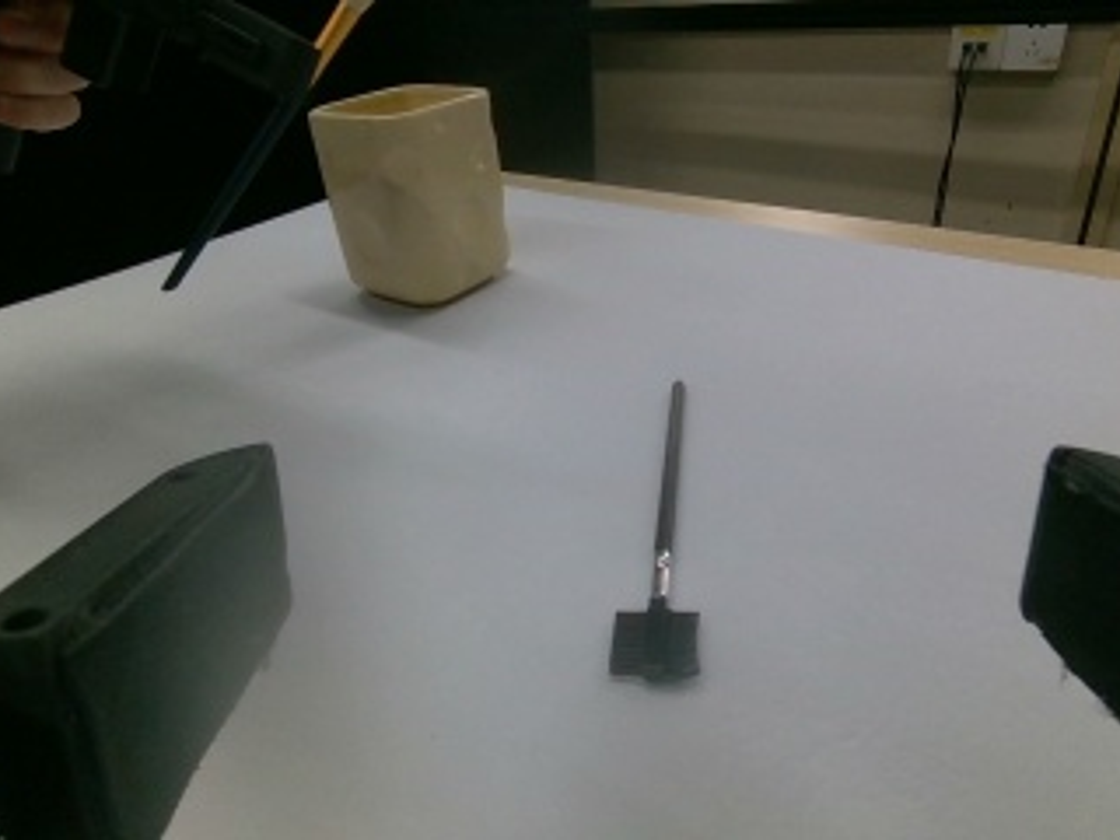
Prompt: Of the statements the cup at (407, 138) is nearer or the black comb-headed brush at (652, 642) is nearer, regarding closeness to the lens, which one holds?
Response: the black comb-headed brush is nearer

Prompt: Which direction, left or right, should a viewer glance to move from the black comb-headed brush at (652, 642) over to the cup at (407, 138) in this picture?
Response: left

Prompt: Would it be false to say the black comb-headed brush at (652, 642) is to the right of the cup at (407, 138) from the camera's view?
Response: no

